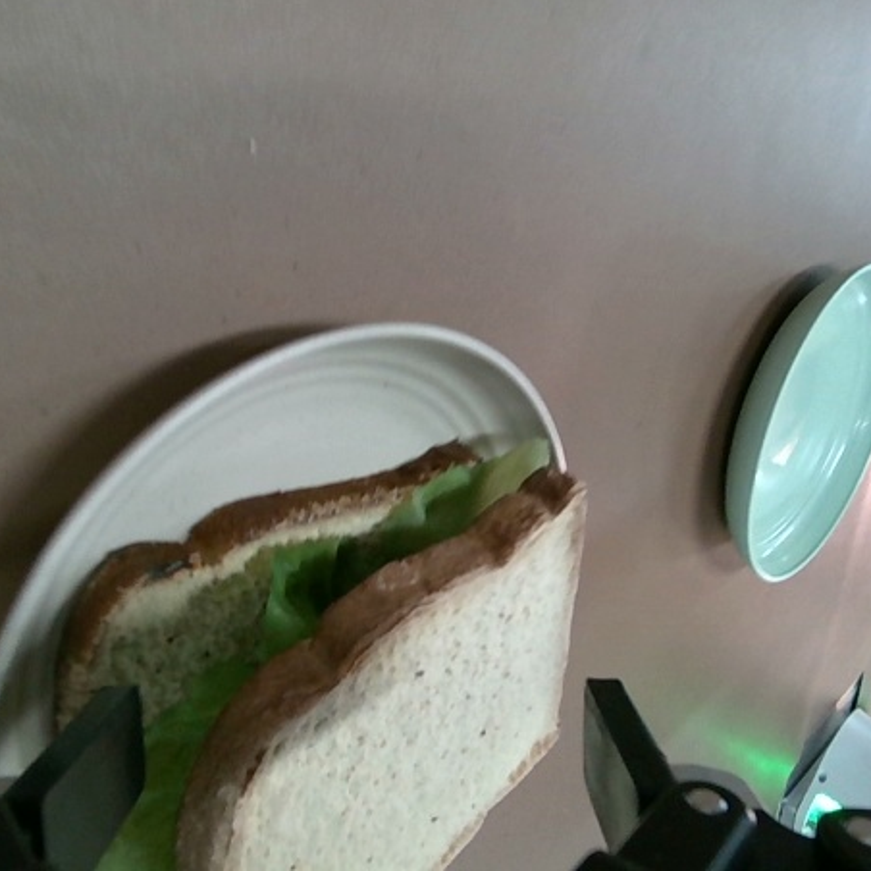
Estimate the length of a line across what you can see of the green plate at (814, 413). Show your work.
True size: about 18.7 cm
Opposite edges: (755, 571), (864, 267)
Apparent size = sqrt((864 - 755)^2 + (571 - 267)^2) = 323 px
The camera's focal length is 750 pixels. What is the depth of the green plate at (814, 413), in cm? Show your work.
Depth = focal length * true size / apparent size = 750 * 18.7 / 323 = 43.4 cm
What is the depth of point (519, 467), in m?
0.25
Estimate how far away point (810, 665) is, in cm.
69.1
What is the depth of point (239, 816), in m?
0.15
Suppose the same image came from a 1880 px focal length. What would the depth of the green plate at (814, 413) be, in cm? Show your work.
Depth = focal length * true size / apparent size = 1880 * 18.7 / 323 = 108.8 cm
